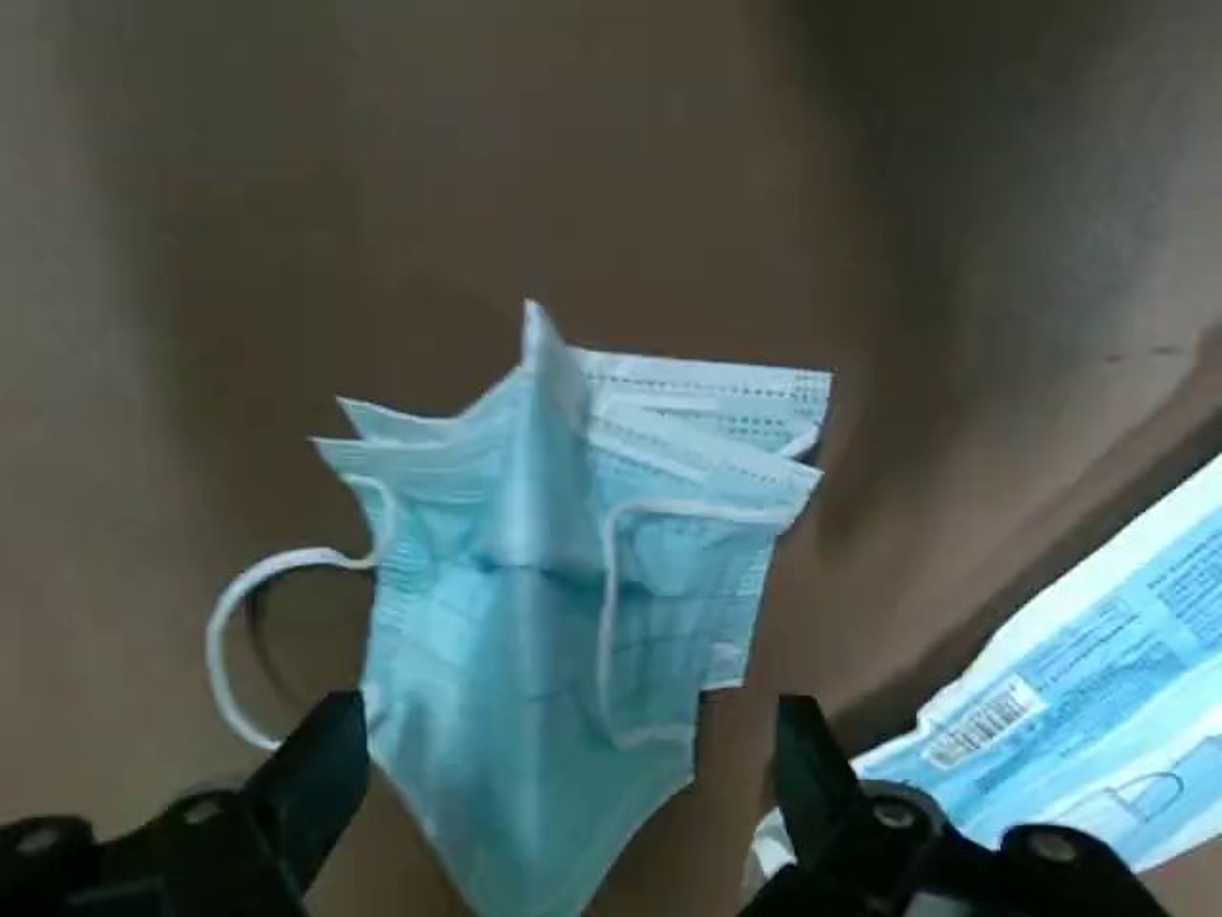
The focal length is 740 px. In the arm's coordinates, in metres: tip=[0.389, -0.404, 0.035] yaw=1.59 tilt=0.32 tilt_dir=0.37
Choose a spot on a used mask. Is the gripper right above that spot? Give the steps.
Used mask: at (569, 549)
Where the gripper would land: (572, 676)
Offset right in the picture ≈ 0.000 m
Offset up in the picture ≈ 0.026 m
Picture right, in the arm's axes = (cos(yaw), sin(yaw)) = (cos(1.59), sin(1.59)) = (-0.019, 1.000)
Picture up, in the arm's axes = (-sin(yaw), cos(yaw)) = (-1.000, -0.019)
Move = offset right · picture right + offset up · picture up = 0.000 · (-0.019, 1.000) + 0.026 · (-1.000, -0.019) = (-0.026, 0.000) m
Goal = tip + move = (0.389, -0.404) + (-0.026, 0.000) = (0.363, -0.404) m
Distance to move = √((-0.026)² + 0.000²) = 0.026 m
Lined up (within 0.02 m)? 0.026 ≥ 0.02, so no
